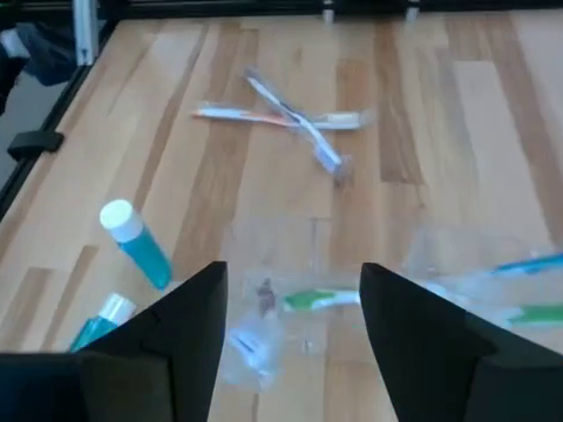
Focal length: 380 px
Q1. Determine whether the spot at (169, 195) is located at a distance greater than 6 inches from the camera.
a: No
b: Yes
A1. b

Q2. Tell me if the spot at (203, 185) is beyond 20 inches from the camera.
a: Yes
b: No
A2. b

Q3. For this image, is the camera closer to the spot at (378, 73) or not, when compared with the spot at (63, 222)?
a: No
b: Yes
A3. a

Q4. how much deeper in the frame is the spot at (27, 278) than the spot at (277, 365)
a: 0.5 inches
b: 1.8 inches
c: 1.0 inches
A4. b

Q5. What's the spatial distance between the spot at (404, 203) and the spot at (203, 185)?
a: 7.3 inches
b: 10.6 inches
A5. a

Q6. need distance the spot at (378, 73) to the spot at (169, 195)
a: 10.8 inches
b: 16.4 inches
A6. a

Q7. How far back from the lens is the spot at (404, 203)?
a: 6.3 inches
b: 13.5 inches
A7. b

